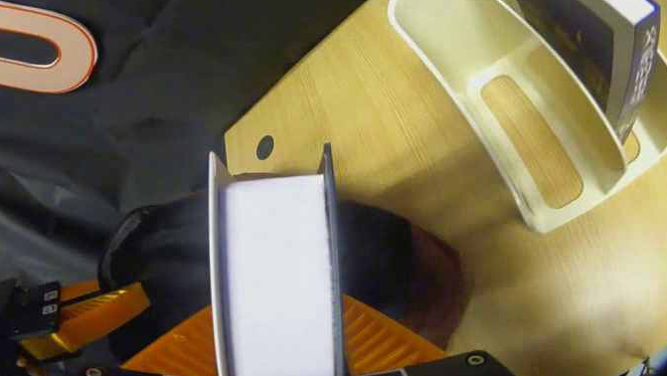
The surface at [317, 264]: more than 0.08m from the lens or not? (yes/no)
yes
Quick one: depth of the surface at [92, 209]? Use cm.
approximately 59.9cm
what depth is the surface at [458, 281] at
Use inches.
approximately 13.2in
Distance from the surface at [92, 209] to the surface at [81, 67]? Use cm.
approximately 40.4cm
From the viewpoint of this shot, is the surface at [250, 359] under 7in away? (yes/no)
yes
